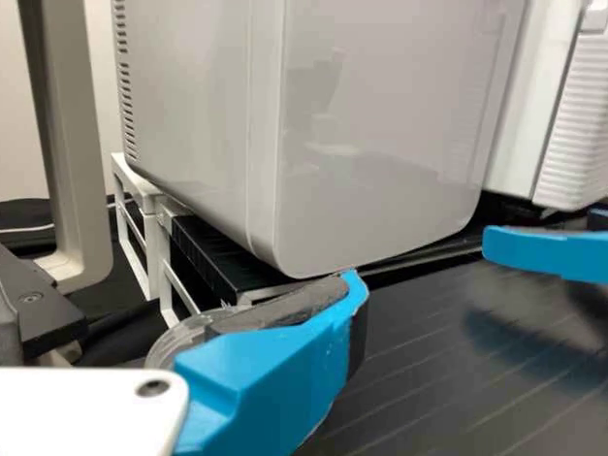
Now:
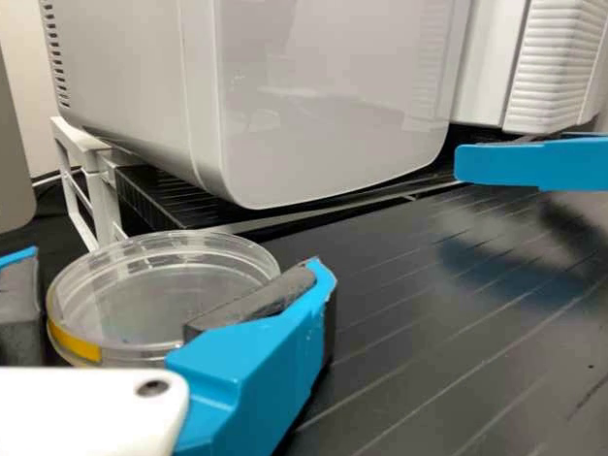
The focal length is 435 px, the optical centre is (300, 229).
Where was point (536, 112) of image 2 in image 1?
[565, 189]
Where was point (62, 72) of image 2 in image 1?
[132, 128]
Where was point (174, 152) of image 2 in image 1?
[230, 221]
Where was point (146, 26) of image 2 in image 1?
[217, 115]
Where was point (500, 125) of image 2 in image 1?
[530, 197]
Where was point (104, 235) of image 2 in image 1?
[154, 271]
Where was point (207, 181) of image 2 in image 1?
[256, 248]
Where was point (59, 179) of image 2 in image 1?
[113, 208]
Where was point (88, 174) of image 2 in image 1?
[145, 215]
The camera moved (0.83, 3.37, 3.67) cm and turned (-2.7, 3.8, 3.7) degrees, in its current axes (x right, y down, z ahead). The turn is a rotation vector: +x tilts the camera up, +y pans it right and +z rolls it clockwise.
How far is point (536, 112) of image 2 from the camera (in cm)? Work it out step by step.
Match in image 1: (565, 189)
Lens distortion: small
With the camera's turn undone = (565, 189) rotated by (2.7, -3.8, -3.7) degrees = (525, 154)
Disparity in y = 154 - 112 = 42 px
Pixels from centre = 154 - 229 = -75 px
Depth = (focal length · move down - pixels from centre · move ahead) / disparity = (435 · 3.37 - (-75) · 3.67) / 42 = (1465.95 - (-275.25)) / 42 = 1741.2 / 42 = 41.5 cm
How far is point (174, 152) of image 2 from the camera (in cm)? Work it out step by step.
Match in image 1: (230, 221)
Lens distortion: small
With the camera's turn undone = (230, 221) rotated by (2.7, -3.8, -3.7) degrees = (199, 206)
Disparity in y = 206 - 152 = 54 px
Pixels from centre = 206 - 229 = -23 px
Depth = (focal length · move down - pixels from centre · move ahead) / disparity = (435 · 3.37 - (-23) · 3.67) / 54 = (1465.95 - (-84.41)) / 54 = 1550.36 / 54 = 28.7 cm
